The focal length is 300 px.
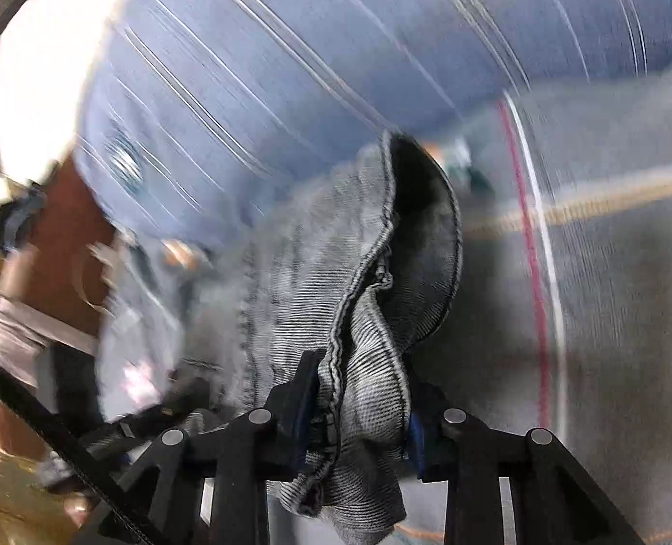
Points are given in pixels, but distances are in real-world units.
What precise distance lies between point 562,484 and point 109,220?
918 millimetres

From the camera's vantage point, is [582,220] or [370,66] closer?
[582,220]

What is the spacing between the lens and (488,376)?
0.14 meters

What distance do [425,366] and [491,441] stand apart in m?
0.10

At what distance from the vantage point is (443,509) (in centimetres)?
11.8

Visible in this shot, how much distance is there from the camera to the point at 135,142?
38.8cm

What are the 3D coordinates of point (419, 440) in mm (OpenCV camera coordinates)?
(22, 45, 69)

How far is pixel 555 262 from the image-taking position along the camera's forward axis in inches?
5.07

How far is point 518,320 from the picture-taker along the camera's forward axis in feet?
0.44

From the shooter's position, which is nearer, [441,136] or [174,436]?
[174,436]

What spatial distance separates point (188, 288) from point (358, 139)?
42.7cm

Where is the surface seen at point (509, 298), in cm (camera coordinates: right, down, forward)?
(9.5, 1.4, 14.3)

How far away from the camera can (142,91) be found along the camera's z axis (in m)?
0.31

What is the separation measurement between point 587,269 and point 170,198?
1.882 ft

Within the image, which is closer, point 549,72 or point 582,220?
point 582,220

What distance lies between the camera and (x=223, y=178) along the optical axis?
39.9cm

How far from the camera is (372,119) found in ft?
0.92
